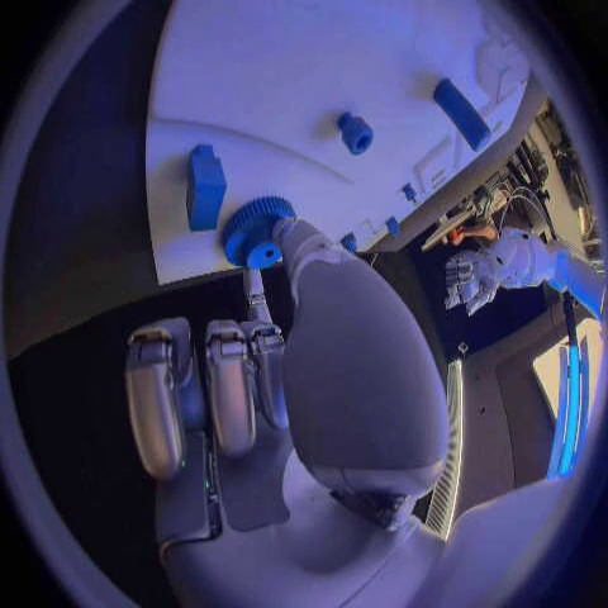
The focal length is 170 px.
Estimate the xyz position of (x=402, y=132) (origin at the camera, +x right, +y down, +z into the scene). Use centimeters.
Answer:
(7.3, -9.7, 8.5)

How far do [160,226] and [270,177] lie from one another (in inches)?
2.68

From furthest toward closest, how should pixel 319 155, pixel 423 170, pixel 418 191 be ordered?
pixel 418 191
pixel 423 170
pixel 319 155

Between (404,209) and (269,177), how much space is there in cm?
27.2

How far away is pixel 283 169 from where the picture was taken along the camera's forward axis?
88mm

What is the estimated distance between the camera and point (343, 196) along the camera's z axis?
0.144 meters

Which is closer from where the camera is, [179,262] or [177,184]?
[177,184]

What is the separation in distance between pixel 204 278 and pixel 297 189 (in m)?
0.102

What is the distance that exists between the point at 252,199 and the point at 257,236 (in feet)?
0.066

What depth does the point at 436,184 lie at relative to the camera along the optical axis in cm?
18.9

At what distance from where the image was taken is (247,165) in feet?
0.245

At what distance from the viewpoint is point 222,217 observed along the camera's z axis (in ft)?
0.318

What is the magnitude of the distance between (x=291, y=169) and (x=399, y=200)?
20.1cm

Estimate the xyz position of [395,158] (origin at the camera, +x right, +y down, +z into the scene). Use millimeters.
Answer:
(86, -102, 117)

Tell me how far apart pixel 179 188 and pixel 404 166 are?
7.61 inches

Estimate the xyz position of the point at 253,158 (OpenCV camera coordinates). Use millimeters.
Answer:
(-23, -58, 73)

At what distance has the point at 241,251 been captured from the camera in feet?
0.386

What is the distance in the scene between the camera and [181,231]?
0.087m

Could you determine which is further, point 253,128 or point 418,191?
point 418,191

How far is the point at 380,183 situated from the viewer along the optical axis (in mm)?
148

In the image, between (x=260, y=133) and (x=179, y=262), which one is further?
(x=179, y=262)

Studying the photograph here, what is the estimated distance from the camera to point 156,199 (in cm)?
6.2

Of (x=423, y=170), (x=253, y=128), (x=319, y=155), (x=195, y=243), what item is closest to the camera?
(x=253, y=128)
